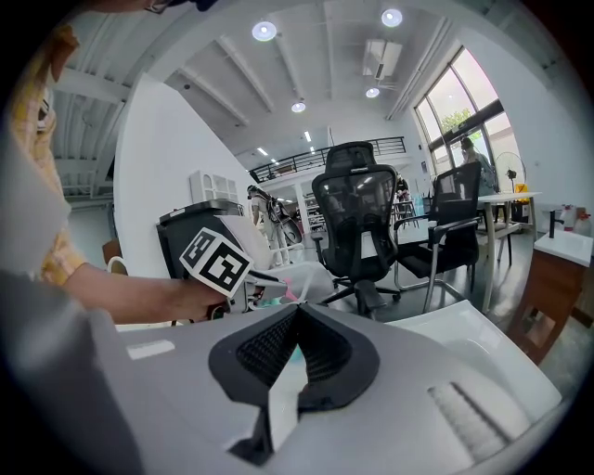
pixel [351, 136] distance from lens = 463 centimeters
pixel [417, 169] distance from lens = 376 centimeters
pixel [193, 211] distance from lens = 73 centimeters
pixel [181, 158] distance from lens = 172 centimeters
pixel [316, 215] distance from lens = 568 centimeters
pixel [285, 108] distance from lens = 438 centimeters
